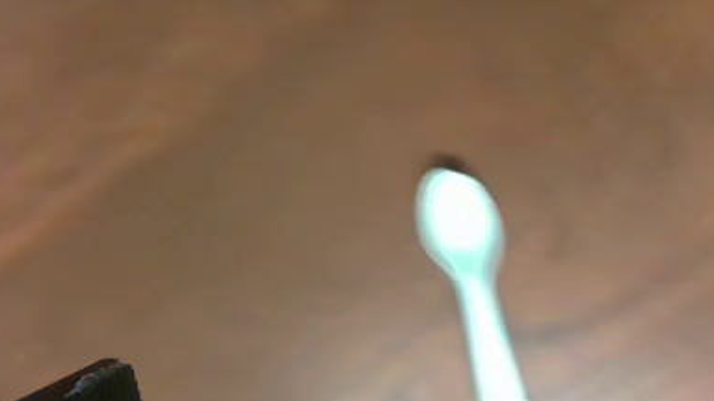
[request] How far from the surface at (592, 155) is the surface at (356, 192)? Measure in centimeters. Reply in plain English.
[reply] The 3D distance between the surface at (356, 192) and the surface at (592, 155) comes to 12.3 cm.
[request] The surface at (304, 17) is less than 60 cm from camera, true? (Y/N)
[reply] Y.
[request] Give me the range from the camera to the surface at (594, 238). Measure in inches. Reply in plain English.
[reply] The camera is separated from the surface at (594, 238) by 11.7 in.
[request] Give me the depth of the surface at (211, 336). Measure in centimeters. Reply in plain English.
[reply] The surface at (211, 336) appears at a camera distance of 33.1 cm.
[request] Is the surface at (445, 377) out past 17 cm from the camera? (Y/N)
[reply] Y.
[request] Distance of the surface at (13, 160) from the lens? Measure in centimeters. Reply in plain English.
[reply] The range from the camera to the surface at (13, 160) is 34.4 cm.
